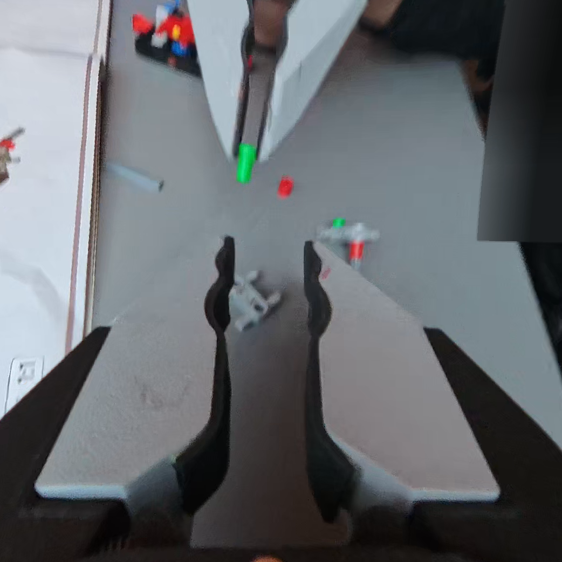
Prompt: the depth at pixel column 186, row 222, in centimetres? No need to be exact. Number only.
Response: 22

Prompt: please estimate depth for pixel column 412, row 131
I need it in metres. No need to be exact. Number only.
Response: 0.30

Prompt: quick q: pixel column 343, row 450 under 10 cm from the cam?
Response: Yes

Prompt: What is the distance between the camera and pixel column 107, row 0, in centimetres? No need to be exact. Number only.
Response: 30

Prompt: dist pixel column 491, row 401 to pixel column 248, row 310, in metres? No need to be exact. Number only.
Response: 0.13

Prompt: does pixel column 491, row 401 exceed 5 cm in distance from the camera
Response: Yes

